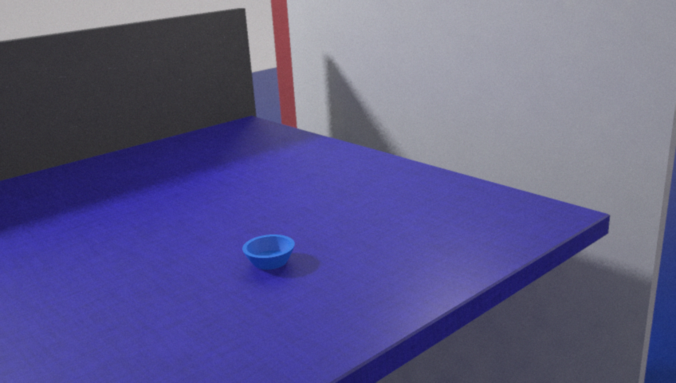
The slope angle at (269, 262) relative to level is 64°.
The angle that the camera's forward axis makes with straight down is 69°.
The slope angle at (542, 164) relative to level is 90°.
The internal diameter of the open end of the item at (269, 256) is 5.1cm.
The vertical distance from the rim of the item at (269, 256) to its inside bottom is 1.5cm.
